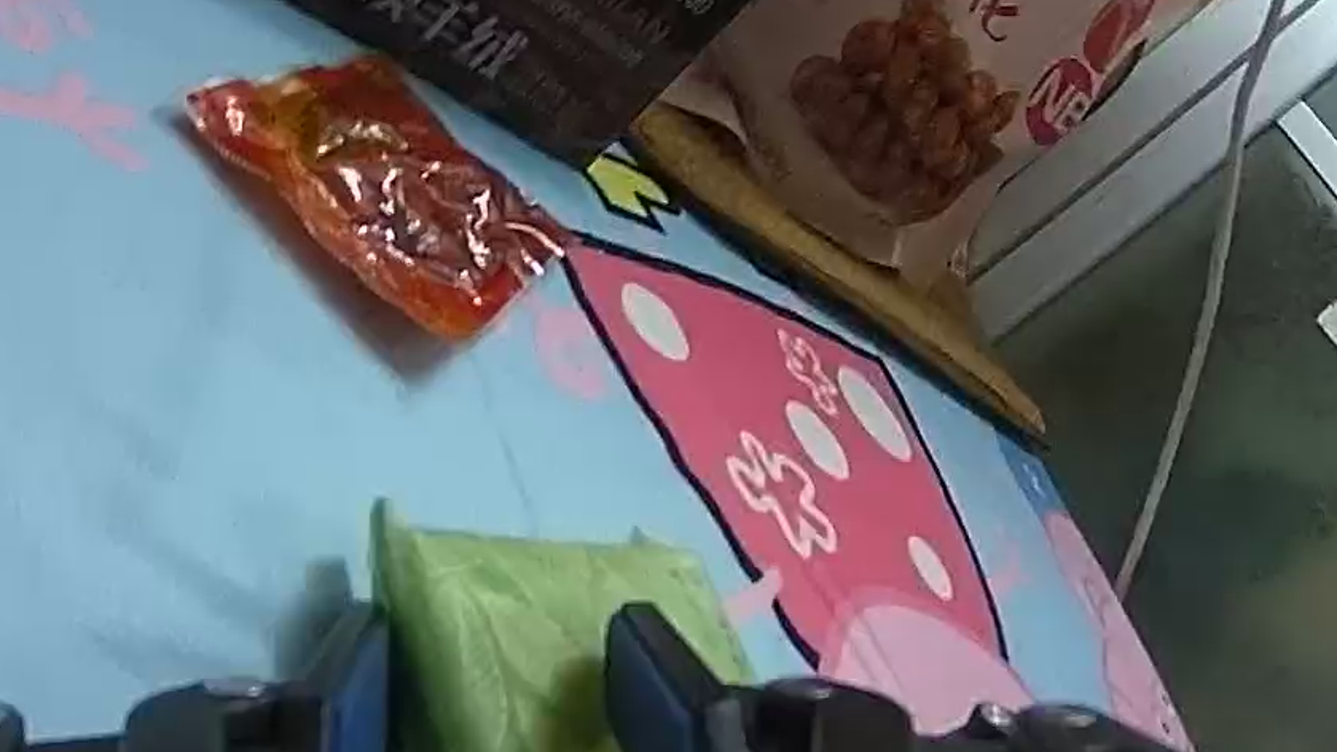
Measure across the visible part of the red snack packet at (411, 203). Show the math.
Physical size ≈ 6.8 cm
Endpoints: (272, 79), (515, 296)
Size in the image = √((515 - 272)² + (296 - 79)²) = 326 px
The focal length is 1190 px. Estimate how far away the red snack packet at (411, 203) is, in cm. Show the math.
Distance from the camera = focal length × physical size / size in the image = 1190 × 6.8 / 326 = 24.8 cm
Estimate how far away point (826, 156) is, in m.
0.472
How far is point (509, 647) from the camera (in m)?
0.153
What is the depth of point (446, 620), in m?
0.151
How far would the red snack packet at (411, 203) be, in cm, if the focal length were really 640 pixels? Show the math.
Distance from the camera = focal length × physical size / size in the image = 640 × 6.8 / 326 = 13.3 cm
